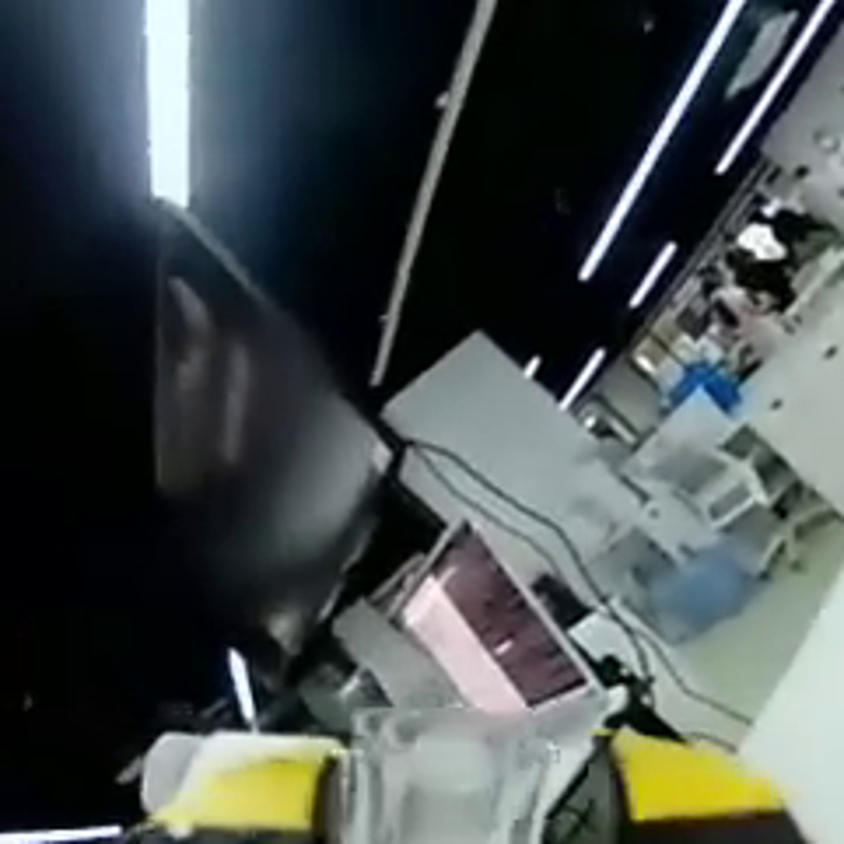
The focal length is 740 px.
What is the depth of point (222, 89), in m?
2.20
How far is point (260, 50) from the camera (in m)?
2.18
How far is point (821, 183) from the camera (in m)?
4.79
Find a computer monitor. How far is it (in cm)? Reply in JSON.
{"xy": [471, 618], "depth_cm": 82.9}
